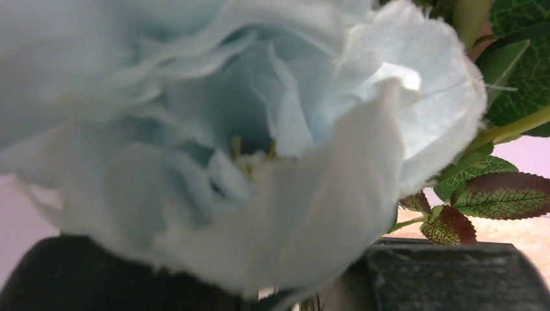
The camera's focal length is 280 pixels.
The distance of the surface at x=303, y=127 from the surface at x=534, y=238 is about 61 cm.
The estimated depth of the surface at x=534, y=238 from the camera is 48 cm.
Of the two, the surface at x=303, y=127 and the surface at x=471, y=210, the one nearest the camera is the surface at x=303, y=127.
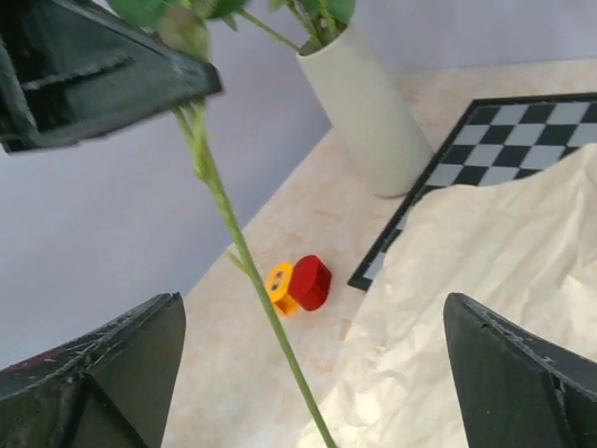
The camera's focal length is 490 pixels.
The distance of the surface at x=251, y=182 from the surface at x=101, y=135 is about 63 cm.
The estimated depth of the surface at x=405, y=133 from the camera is 59 cm.
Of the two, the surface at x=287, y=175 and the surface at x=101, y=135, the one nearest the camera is the surface at x=101, y=135.
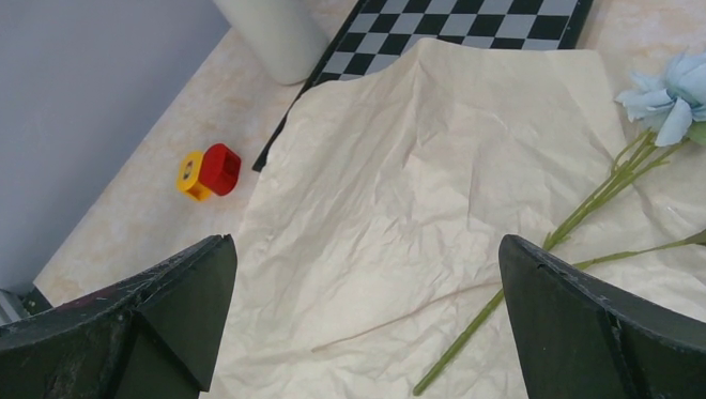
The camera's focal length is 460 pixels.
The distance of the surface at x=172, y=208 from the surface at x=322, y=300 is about 31 cm.
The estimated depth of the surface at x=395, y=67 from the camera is 49 cm.
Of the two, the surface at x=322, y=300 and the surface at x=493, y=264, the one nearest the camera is the surface at x=493, y=264.
